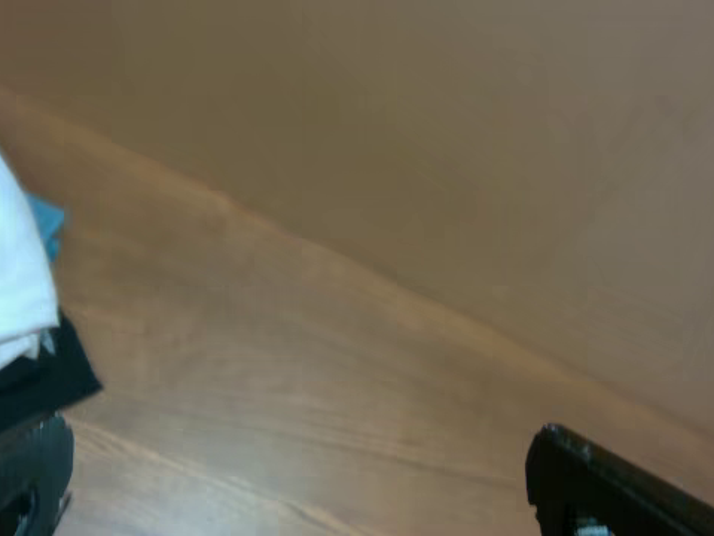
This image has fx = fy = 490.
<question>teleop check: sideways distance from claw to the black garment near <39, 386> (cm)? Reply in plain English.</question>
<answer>I need to move sideways to line up with the black garment near <39, 386>, and the move is 24.7 cm to the left.</answer>
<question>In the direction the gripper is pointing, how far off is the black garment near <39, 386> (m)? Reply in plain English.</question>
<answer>Looking down the gripper's axis, the fingertips are behind the black garment near <39, 386> by 0.283 m.</answer>
